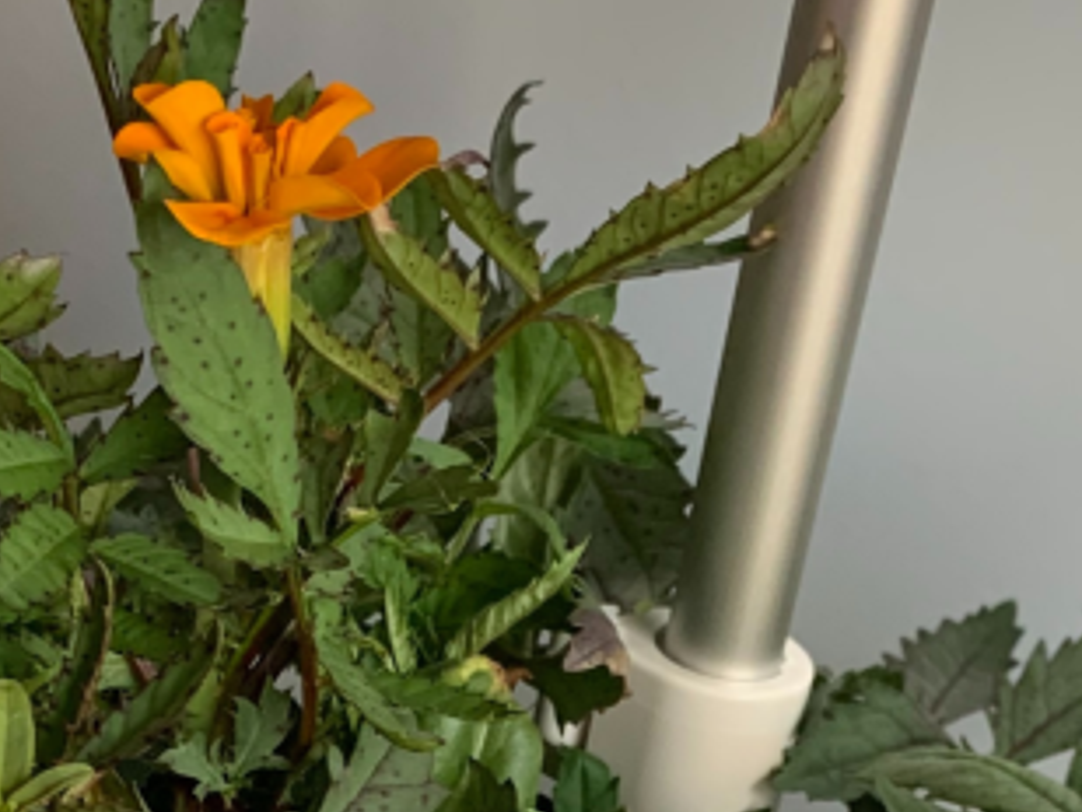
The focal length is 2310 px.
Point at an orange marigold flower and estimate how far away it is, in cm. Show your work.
Pixel: (267, 173)
Opposite edges: (113, 148), (393, 194)
Apparent span = sqrt((393 - 113)^2 + (194 - 148)^2) = 284 px
Actual span ≈ 4.0 cm
Depth = focal length * actual span / apparent span = 2310 * 4.0 / 284 = 32.5 cm
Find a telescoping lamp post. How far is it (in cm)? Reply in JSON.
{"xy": [800, 285], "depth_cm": 41.6}
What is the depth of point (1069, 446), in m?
0.589
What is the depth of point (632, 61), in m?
0.566
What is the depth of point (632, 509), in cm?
48.2
